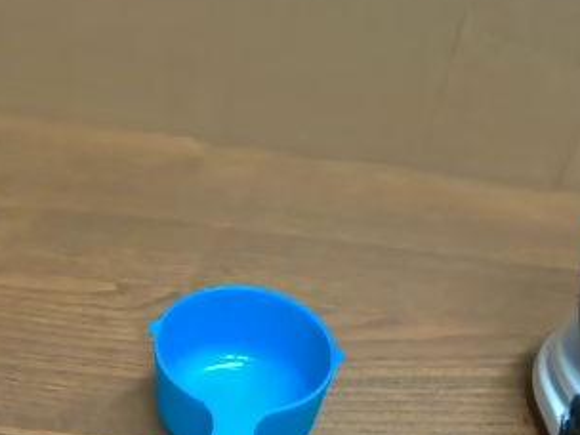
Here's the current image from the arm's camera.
the surface at (x=332, y=75) z distance from camera = 59 centimetres
the brown cardboard wall at pixel (x=226, y=12) z-depth = 56 centimetres
distance from camera to the surface at (x=338, y=73) = 59 centimetres
more distant of the surface at (x=445, y=111) / the surface at (x=103, y=424) = the surface at (x=445, y=111)
